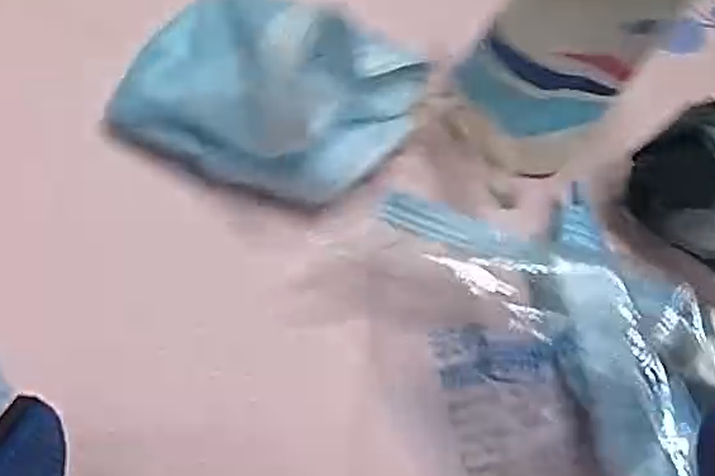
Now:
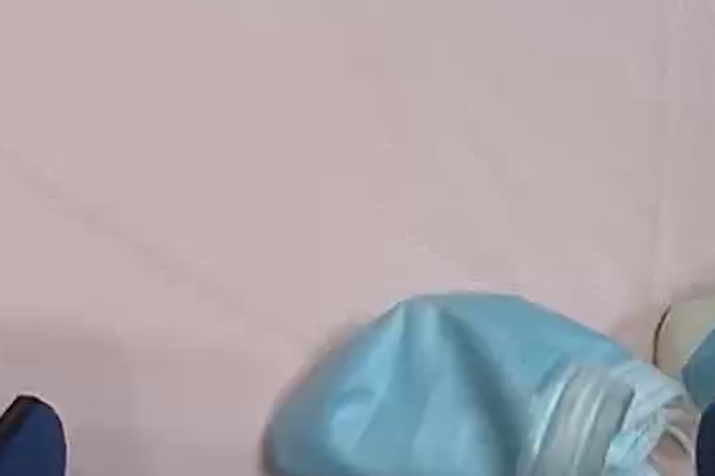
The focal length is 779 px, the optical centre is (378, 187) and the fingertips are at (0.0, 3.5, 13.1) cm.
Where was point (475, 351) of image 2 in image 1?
[237, 10]
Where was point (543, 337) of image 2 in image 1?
out of view
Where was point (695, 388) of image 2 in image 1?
[466, 88]
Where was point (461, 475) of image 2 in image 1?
[227, 89]
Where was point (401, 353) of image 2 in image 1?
[194, 26]
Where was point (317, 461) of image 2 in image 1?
[135, 102]
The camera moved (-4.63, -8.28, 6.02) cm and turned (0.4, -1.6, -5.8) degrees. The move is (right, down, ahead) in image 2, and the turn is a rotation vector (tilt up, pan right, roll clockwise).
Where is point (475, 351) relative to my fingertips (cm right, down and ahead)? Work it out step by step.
Same point in image 1: (237, 10)
Lens distortion: small
Without the rotation = (237, 10) rotated by (-0.4, 1.6, 5.8) degrees = (278, 4)
Shift in y = 4 - 351 = -347 px
Pixels from centre = 4 - 187 = -183 px
Depth = (focal length * move down - pixels from centre * move ahead) / shift = (779 * (-8.28) - (-183) * 6.02) / (-347) = (-6450.12 - (-1101.66)) / (-347) = -5348.46 / (-347) = 15.4 cm
Right of the camera = (x - centre x) * depth / focal length = (475 - 378) * 15.4 / 779 = 1.9 cm
Down from the camera = (y - centre y) * depth / focal length = (351 - 187) * 15.4 / 779 = 3.2 cm
From the fingertips = (right, down, depth) - fingertips = (1.9, 3.2, 15.4) - (0.0, 3.5, 13.1) = (1.9, -0.3, 2.3) cm
Between the fingers? no
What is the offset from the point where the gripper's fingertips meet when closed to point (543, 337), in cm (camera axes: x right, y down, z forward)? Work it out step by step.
Same point in image 1: out of view, so can't triangulate
Depth by eye ~ 15.3 cm
Right of the camera = (x - centre x) * depth / focal length = (543 - 378) * 15.3 / 779 = 3.2 cm
Down from the camera = (y - centre y) * depth / focal length = (337 - 187) * 15.3 / 779 = 2.9 cm
From the fingertips = (right, down, depth) - fingertips = (3.2, 2.9, 15.3) - (0.0, 3.5, 13.1) = (3.2, -0.6, 2.2) cm
Between the fingers? no
